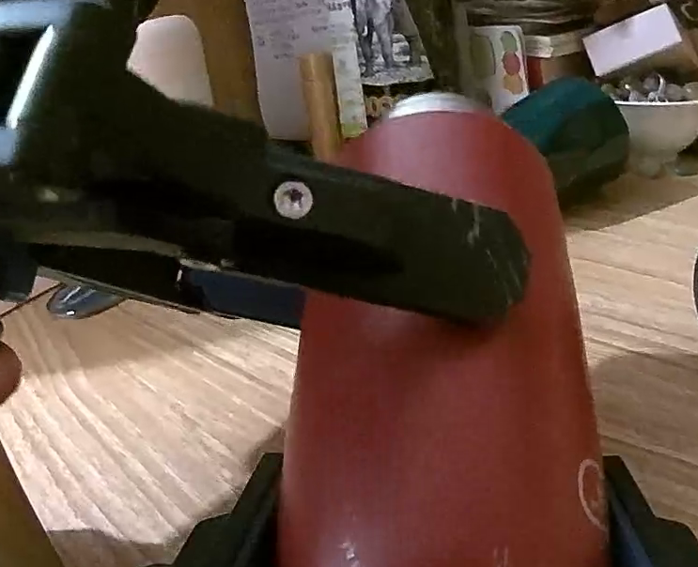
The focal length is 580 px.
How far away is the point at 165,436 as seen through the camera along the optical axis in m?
0.202

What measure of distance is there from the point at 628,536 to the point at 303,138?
0.496m

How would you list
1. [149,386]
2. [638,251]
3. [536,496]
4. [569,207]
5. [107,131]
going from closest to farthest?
[107,131] → [536,496] → [149,386] → [638,251] → [569,207]

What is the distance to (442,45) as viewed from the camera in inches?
15.07

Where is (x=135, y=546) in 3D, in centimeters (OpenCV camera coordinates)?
(-6.7, 7.7, 15.4)

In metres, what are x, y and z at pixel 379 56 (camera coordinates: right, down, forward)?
(0.017, -0.158, 0.382)

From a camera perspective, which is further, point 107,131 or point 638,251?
point 638,251

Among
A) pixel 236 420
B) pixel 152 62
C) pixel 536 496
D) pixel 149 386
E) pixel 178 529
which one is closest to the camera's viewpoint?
pixel 536 496

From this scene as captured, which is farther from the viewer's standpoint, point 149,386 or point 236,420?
point 149,386

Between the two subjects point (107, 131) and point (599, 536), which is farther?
point (599, 536)

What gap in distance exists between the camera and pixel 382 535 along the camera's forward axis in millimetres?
80

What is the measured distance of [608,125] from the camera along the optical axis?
1.017ft

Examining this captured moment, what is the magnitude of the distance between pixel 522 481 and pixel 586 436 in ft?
0.062

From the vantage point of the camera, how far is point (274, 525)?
3.88 inches

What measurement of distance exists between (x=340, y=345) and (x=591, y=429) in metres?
0.049

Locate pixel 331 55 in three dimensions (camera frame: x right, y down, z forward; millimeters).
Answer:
(-19, -191, 461)

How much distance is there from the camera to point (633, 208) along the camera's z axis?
0.316 meters

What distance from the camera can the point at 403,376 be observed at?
94 mm

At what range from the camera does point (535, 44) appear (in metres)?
0.384

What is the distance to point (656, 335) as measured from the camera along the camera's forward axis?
20.0 cm

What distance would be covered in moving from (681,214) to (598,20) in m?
0.168

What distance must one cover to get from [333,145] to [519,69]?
171mm

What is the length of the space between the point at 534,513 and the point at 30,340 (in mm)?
315
